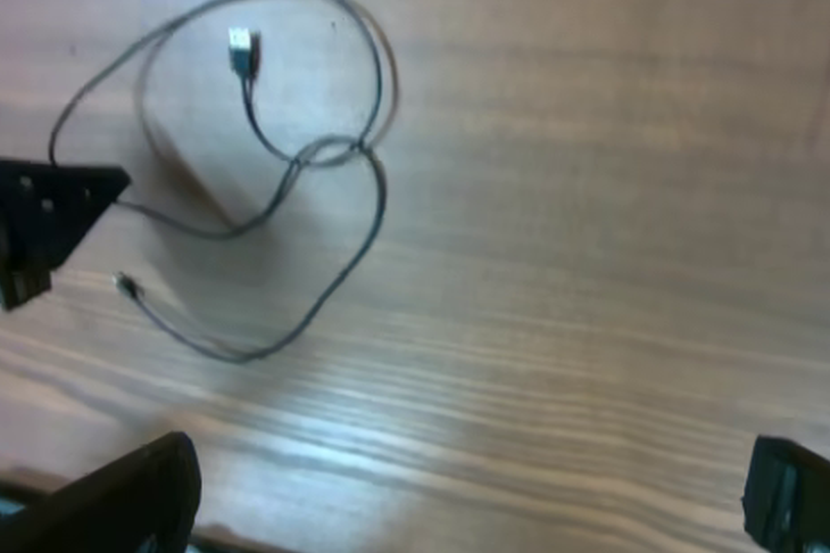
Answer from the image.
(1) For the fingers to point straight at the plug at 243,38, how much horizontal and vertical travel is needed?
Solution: That's 0.176 meters to the left and 0.039 meters up.
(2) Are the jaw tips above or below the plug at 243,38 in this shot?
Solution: The jaw tips appear below the plug at 243,38 in the shot.
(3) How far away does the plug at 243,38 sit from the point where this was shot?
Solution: Looks like 0.420 meters.
